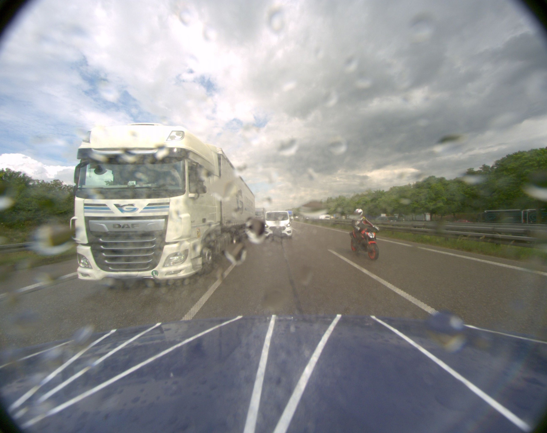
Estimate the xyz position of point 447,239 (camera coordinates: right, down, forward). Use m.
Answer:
(7.58, 0.90, 8.43)

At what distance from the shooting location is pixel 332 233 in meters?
16.9

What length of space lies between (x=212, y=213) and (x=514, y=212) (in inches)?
2729

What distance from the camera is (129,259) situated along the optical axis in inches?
156

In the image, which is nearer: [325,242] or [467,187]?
[325,242]

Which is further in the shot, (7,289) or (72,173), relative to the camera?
(7,289)

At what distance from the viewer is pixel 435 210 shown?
150ft

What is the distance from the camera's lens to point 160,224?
3.91m

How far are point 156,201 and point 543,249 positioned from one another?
33.4 ft

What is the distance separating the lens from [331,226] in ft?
81.2

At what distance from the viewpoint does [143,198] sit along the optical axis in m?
3.97

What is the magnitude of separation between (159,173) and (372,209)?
7877 cm

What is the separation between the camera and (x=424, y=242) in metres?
9.31

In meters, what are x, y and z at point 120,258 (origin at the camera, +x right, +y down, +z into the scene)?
(-3.21, 0.83, 4.01)

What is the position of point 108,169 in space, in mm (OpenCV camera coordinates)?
(-3637, -1078, 4209)

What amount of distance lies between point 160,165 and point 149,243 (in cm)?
167

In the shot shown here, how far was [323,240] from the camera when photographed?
1236cm

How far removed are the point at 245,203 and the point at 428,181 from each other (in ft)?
179

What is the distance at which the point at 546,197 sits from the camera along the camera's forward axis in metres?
31.0

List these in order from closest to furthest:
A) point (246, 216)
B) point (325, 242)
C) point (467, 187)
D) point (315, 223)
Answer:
point (325, 242)
point (246, 216)
point (315, 223)
point (467, 187)

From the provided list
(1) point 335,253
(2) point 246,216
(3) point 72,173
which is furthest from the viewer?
(2) point 246,216

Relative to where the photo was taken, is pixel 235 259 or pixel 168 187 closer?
pixel 168 187

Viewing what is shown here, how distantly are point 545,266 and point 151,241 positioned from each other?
32.4ft
